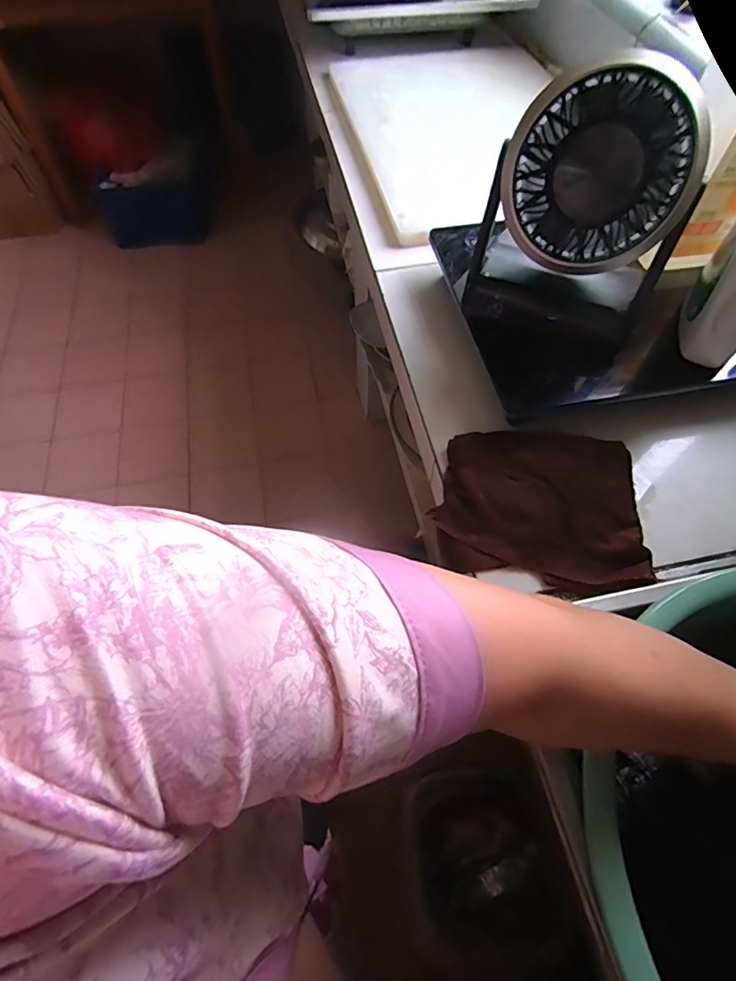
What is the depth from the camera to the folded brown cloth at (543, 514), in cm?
43.1
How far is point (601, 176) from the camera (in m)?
0.360
